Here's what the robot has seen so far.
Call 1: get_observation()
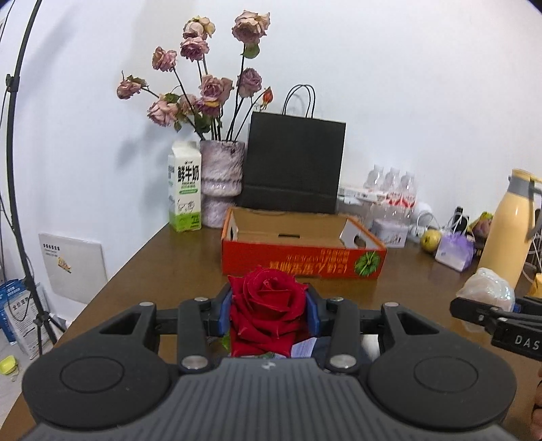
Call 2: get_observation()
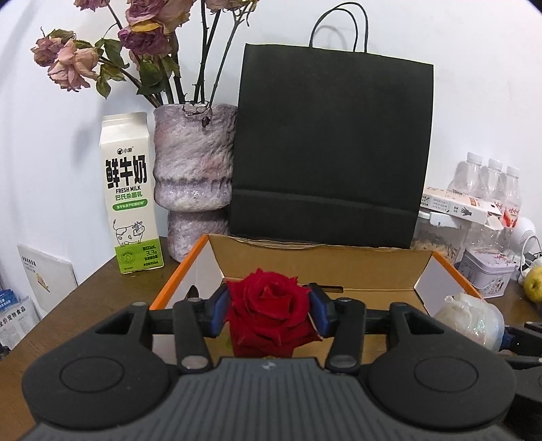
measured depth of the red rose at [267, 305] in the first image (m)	0.120
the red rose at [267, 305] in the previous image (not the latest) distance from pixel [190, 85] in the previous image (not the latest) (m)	0.764
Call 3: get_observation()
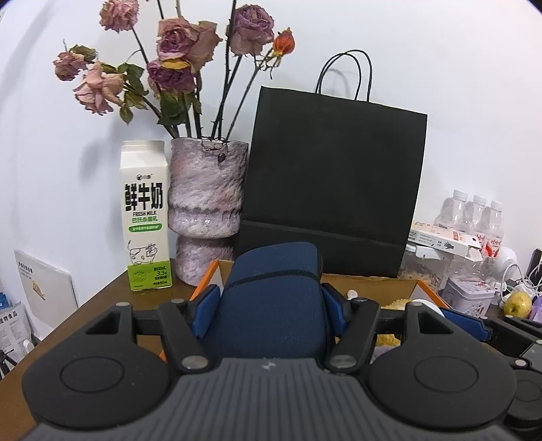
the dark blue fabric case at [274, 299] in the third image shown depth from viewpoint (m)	0.118
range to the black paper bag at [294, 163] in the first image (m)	0.645
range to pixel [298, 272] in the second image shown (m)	0.333
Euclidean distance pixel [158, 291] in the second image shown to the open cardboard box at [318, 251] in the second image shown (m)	0.221
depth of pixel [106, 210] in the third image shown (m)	0.519
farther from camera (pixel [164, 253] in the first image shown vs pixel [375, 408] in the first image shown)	pixel [164, 253] in the first image shown
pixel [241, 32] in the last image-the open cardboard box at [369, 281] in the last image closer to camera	pixel [241, 32] in the last image
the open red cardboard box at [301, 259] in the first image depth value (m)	0.460
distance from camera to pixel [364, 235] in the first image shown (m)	0.573
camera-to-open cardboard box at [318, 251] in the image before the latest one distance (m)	0.319
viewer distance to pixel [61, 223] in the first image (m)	0.805
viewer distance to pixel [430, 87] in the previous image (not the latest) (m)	0.230
